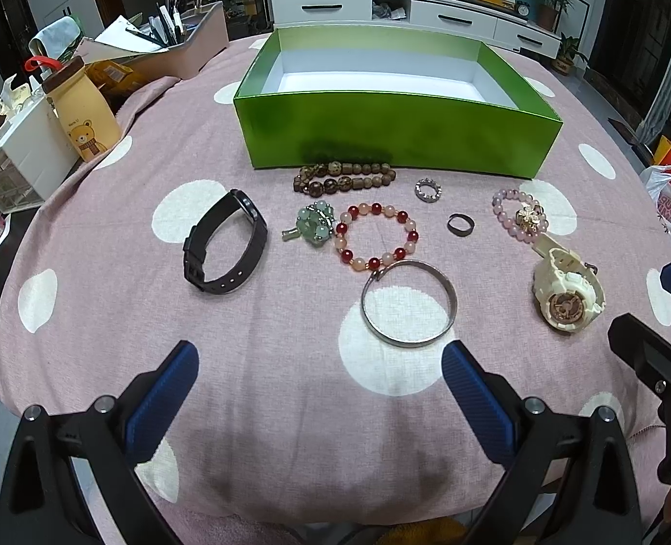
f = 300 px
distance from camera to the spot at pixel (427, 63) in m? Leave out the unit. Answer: 0.315
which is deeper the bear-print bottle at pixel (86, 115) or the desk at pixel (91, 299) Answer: bear-print bottle
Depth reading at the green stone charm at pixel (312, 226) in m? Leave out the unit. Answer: 0.205
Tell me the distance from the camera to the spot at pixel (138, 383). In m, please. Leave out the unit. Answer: 0.073
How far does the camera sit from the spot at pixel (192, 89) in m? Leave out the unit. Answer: 0.339
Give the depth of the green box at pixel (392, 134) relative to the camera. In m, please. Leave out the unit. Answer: 0.212
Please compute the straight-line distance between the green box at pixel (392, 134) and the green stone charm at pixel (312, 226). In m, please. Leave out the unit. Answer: 0.097
